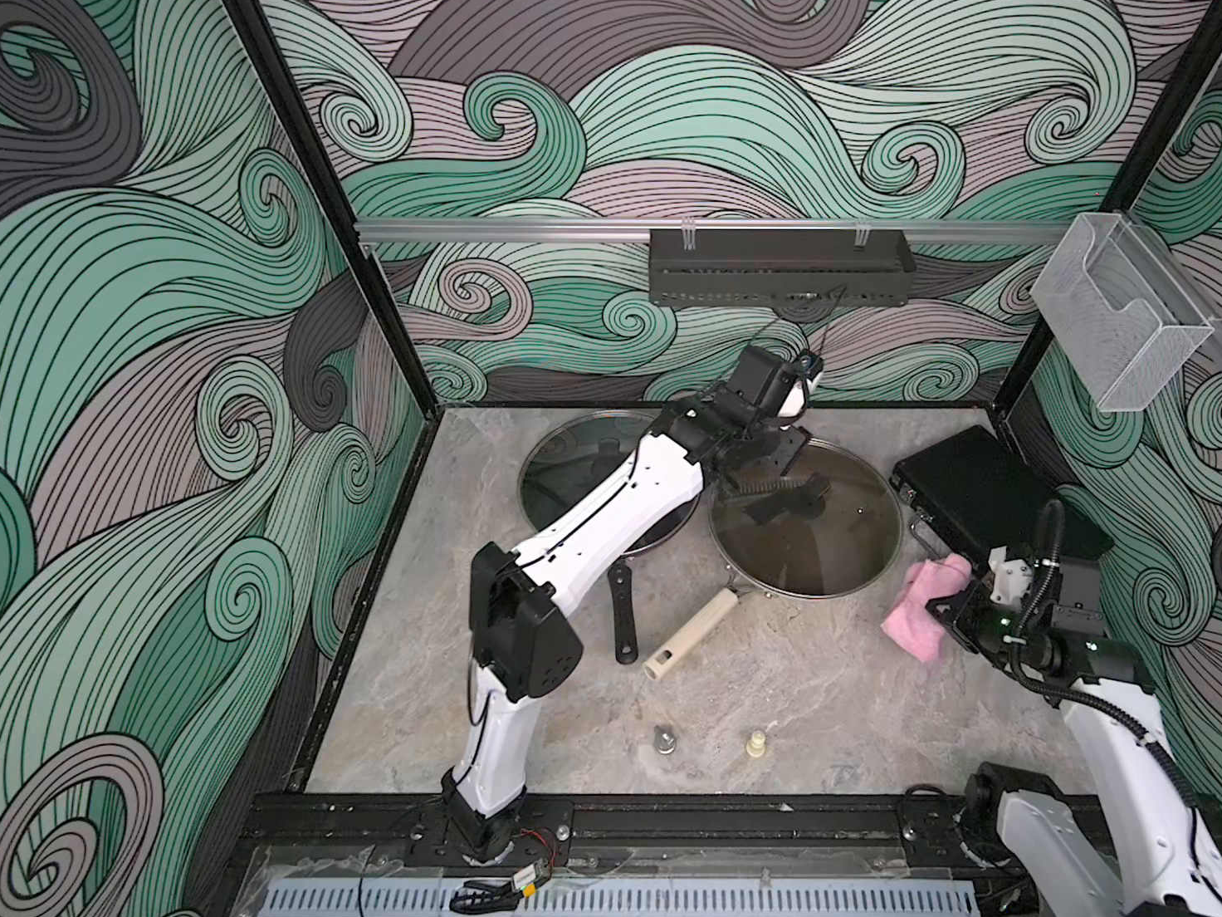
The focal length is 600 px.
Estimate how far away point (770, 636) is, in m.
0.924
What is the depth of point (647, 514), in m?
0.550
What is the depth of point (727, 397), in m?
0.624
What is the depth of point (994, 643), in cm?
68.6
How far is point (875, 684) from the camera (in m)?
0.876
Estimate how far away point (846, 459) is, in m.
1.040
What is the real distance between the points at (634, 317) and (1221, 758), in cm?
107.5
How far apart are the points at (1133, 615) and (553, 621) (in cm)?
91.3
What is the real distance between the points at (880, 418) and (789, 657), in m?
0.547
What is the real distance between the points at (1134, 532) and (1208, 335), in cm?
32.1
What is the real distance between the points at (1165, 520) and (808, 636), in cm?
53.7
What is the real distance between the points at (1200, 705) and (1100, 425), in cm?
42.8
